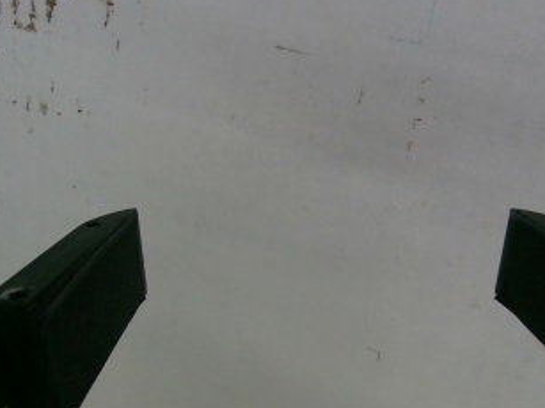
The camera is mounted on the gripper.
(1) What's the distance from my viewpoint to the surface at [267, 330]?
Solution: 20.6 centimeters.
(2) What's the distance from my viewpoint to the surface at [180, 242]?
Solution: 20.8 centimeters.
(3) What's the distance from my viewpoint to the surface at [41, 211]?
Solution: 22.6 centimeters.
(4) What's the distance from my viewpoint to the surface at [70, 176]?
Solution: 21.8 centimeters.
(5) What's the distance from my viewpoint to the surface at [434, 355]?
Solution: 18.7 centimeters.
(6) What's the distance from my viewpoint to the surface at [371, 201]?
Solution: 18.2 centimeters.
(7) Work out how far the surface at [336, 94] is from the camera's viewpoint.
Solution: The surface at [336, 94] sits about 17.7 centimeters away.
